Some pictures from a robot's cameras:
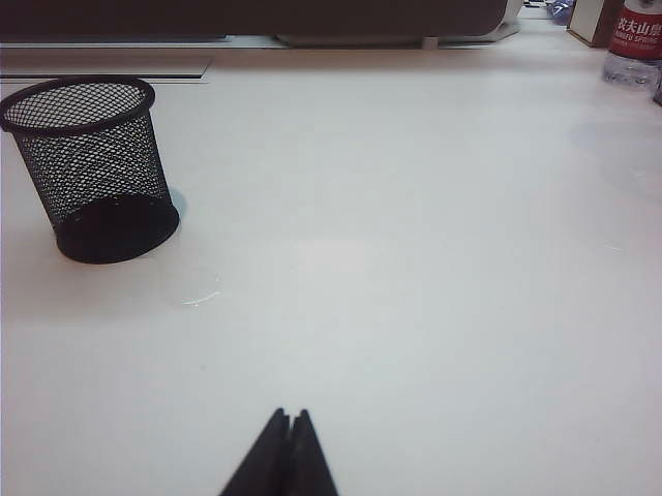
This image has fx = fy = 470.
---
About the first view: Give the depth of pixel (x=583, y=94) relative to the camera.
Somewhere near 0.577m.
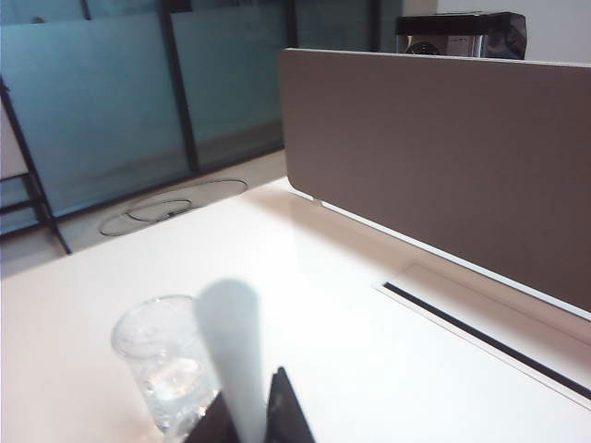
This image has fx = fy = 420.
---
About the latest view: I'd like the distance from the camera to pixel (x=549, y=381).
0.510m, roughly.
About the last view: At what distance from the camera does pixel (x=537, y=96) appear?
Around 0.530m.
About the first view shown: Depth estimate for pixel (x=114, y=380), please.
Pixel (x=114, y=380) sits about 0.240m away.
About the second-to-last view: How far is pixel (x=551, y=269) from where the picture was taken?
I'd say 0.315m.
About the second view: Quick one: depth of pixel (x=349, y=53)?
Close to 0.736m.
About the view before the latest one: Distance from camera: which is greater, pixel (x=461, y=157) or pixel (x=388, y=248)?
The farther one is pixel (x=461, y=157).
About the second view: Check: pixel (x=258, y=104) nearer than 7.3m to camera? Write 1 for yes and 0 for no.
1
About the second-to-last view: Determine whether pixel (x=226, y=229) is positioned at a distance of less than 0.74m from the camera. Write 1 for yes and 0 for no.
1
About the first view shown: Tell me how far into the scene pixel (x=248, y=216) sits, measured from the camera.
The depth is 0.359m.
